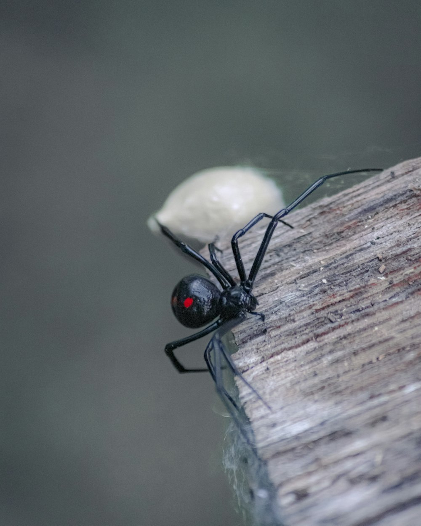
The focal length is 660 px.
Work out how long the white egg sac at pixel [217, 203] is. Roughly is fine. roughly 16 mm
